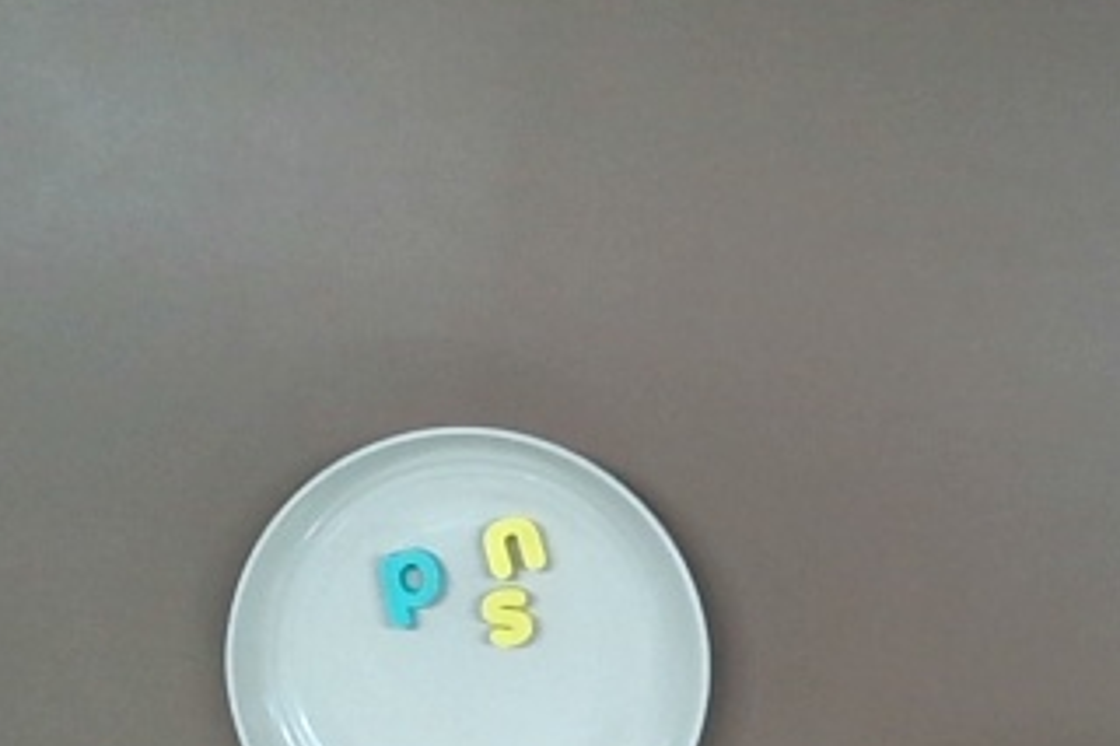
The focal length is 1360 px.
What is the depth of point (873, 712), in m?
0.582
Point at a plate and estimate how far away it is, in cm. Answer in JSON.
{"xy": [467, 653], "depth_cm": 57.6}
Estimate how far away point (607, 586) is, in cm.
56.9
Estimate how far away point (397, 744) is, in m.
0.582
